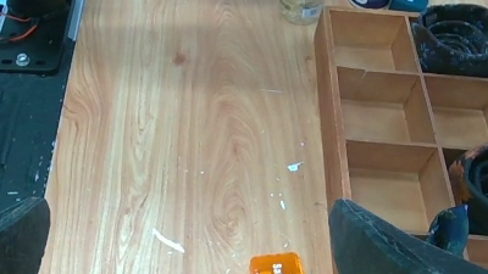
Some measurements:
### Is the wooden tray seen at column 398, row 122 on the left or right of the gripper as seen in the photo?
Right.

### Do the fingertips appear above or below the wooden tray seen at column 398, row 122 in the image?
Below.

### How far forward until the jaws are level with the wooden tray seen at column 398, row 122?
24.7 centimetres.

